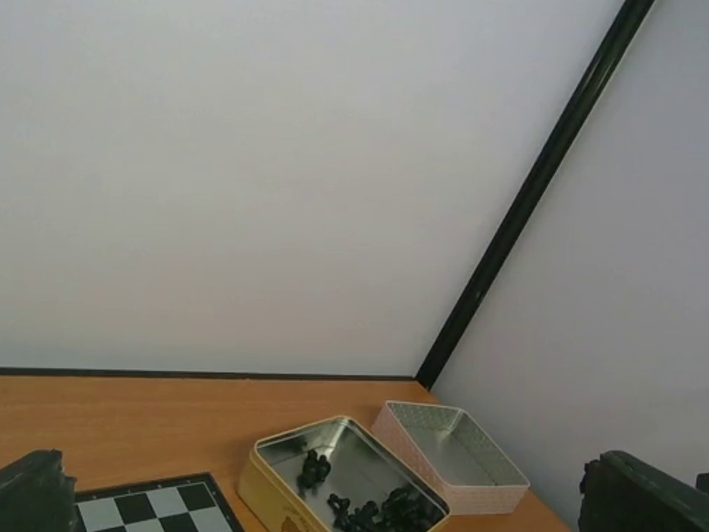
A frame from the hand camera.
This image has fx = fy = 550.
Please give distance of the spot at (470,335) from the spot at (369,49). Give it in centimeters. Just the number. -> 58.6
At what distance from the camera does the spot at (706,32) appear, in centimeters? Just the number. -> 84.2
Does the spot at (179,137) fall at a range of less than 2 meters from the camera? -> Yep.
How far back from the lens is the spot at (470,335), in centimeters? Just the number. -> 106.4
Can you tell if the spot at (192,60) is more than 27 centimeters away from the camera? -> Yep.
